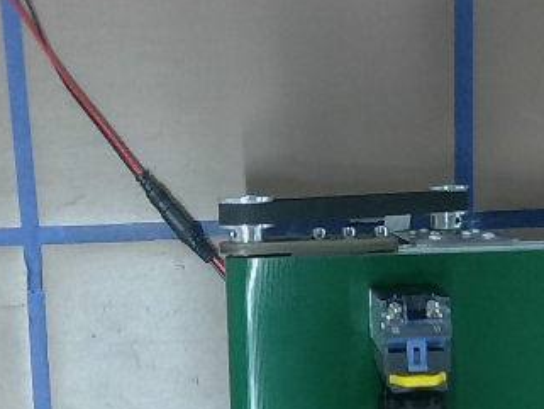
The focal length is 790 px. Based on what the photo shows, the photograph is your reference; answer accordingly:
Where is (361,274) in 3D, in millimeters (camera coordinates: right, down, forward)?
(41, 32, 360)

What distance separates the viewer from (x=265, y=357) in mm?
361

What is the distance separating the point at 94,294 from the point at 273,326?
122 millimetres

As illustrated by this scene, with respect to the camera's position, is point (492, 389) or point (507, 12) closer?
point (492, 389)

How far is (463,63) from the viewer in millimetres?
428

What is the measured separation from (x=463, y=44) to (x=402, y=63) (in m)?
0.033

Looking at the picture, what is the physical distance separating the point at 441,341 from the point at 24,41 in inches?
10.42

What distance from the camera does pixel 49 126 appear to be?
0.425 metres

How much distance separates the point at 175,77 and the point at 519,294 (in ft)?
0.678

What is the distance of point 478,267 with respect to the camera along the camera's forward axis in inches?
14.24

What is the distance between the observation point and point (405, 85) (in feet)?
1.404

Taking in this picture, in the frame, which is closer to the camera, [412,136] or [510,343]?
[510,343]

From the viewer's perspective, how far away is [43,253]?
42.9 cm

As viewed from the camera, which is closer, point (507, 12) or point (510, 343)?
point (510, 343)

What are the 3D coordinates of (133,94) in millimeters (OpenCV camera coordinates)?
(-75, -59, 425)

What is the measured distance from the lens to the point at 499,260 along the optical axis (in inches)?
14.23

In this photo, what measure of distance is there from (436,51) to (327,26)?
5.9 centimetres

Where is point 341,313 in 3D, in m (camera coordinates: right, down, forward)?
(0.032, 0.050, 0.361)

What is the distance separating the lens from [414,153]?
43.0 centimetres

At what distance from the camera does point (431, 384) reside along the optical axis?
348 millimetres

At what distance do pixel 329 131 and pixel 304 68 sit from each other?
0.036 meters
